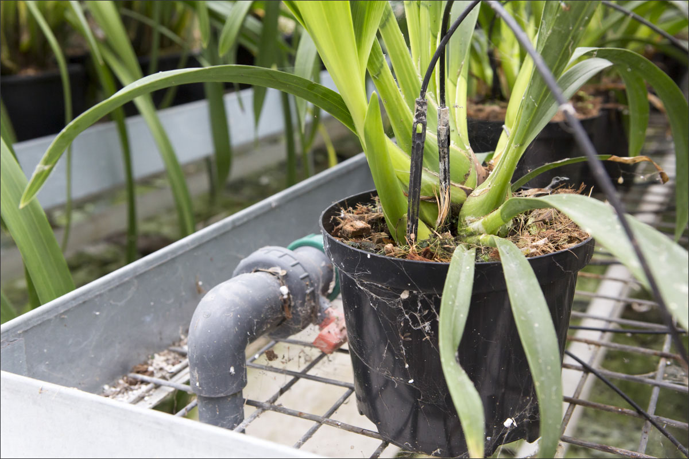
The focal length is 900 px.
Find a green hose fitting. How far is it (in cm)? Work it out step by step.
Position in the image: (320, 246)
Edges: (304, 236), (339, 294)
Span in the image = √((339 − 304)² + (294 − 236)²) = 68 px
Actual span ≈ 6.3 cm
Depth = focal length × actual span / span in the image = 900 × 6.3 / 68 = 83.4 cm
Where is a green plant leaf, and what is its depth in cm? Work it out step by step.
Position in the image: (181, 78)
Edges: (43, 155), (335, 92)
Span in the image = √((335 − 43)² + (155 − 92)²) = 299 px
Actual span ≈ 20.2 cm
Depth = focal length × actual span / span in the image = 900 × 20.2 / 299 = 60.8 cm
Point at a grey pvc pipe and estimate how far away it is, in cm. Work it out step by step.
Position in the image: (251, 321)
Edges: (198, 416), (307, 246)
Span in the image = √((307 − 198)² + (416 − 246)²) = 202 px
Actual span ≈ 16.2 cm
Depth = focal length × actual span / span in the image = 900 × 16.2 / 202 = 72.2 cm
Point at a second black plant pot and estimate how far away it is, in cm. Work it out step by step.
Position in the image: (562, 148)
Edges: (471, 144), (627, 151)
Span in the image = √((627 − 471)² + (151 − 144)²) = 156 px
Actual span ≈ 18.8 cm
Depth = focal length × actual span / span in the image = 900 × 18.8 / 156 = 108.5 cm
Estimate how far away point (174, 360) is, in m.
0.826
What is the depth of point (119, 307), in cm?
77.2
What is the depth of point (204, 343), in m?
0.689
